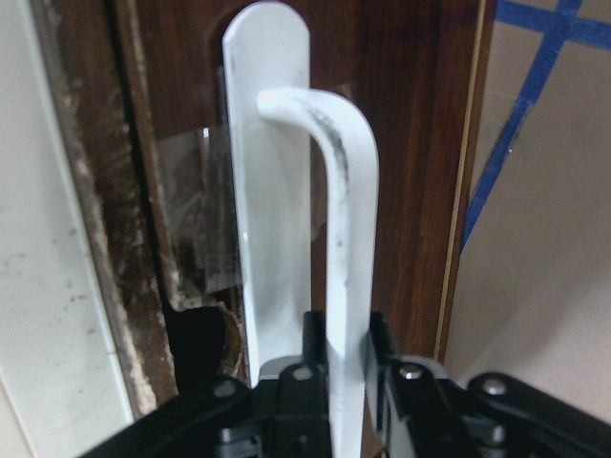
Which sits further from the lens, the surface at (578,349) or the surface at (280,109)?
The surface at (578,349)
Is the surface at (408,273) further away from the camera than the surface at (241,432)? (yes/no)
Yes
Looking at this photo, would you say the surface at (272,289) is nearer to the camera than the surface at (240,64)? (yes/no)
No
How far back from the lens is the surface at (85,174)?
Approximately 4.0 in
